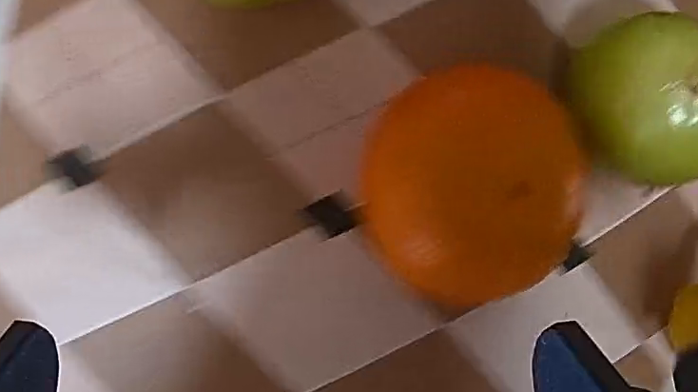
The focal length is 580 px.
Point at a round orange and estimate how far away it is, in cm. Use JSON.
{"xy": [475, 167], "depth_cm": 13.4}
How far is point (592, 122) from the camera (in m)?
0.15
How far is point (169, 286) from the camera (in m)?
0.18
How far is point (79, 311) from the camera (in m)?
0.18
